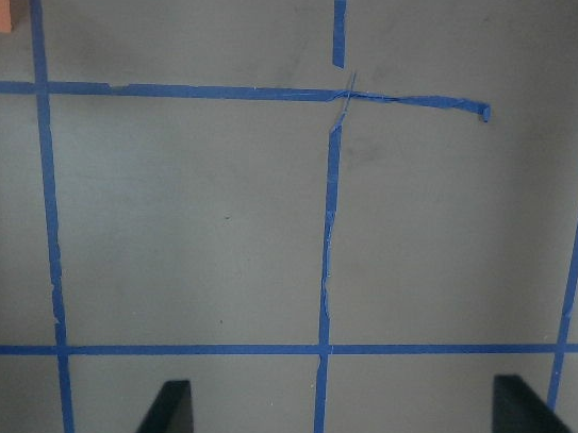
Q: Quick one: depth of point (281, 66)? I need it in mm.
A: Approximately 412 millimetres.
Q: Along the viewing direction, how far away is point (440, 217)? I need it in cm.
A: Approximately 45.0 centimetres.
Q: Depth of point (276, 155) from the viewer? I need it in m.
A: Approximately 0.430 metres.
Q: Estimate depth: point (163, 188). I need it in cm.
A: Approximately 43.3 centimetres.
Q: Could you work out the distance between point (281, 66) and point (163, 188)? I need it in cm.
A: Approximately 14.6 centimetres.
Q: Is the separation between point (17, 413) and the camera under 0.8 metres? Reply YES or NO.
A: YES.
